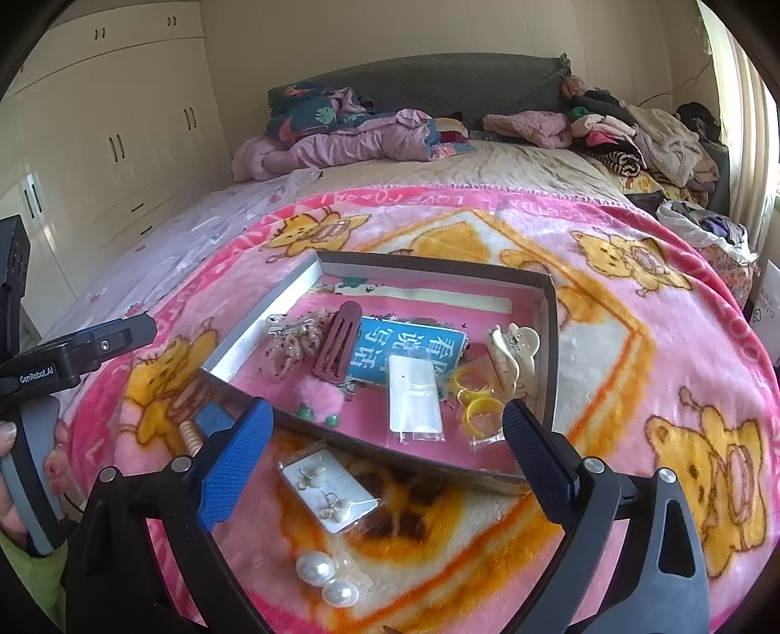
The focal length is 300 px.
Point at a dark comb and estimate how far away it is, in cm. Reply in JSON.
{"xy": [337, 346], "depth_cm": 27.8}
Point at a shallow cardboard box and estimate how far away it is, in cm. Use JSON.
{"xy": [551, 351], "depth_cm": 21.8}
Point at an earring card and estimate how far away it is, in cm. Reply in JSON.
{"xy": [329, 490], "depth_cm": 17.6}
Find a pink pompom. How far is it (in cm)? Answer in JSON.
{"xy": [320, 398], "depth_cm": 22.0}
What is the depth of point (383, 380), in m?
0.260
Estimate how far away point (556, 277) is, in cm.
34.2
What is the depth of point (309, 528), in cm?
17.1
